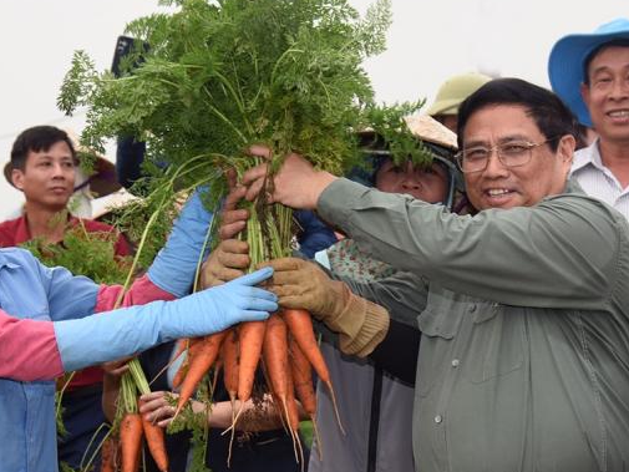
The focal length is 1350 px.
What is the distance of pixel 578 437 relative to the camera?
9.85ft

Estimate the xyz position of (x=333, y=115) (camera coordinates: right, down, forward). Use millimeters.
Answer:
(46, -297, 3366)

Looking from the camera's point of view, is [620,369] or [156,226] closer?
[620,369]

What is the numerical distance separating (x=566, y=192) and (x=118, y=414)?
142 cm

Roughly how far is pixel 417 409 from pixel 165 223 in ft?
3.08

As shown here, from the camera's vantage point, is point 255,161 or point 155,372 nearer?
point 255,161

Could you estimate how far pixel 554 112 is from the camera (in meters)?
3.39

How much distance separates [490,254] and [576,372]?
34cm

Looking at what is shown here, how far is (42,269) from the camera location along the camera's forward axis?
395 cm

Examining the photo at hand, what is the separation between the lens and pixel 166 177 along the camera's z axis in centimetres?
369

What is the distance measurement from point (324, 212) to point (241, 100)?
1.36ft

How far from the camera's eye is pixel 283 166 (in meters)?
3.45

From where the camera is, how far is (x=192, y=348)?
3.59 m

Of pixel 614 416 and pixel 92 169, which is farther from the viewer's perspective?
pixel 92 169

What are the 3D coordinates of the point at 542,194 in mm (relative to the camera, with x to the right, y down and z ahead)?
(563, -101, 3367)

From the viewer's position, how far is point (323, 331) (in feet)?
12.3

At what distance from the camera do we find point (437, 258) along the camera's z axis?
10.1ft

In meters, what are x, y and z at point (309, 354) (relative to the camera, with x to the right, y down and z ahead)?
(-0.01, 0.31, 3.57)

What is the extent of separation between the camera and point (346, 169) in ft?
12.2

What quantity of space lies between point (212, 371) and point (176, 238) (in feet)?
1.27

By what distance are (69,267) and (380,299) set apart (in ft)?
5.19
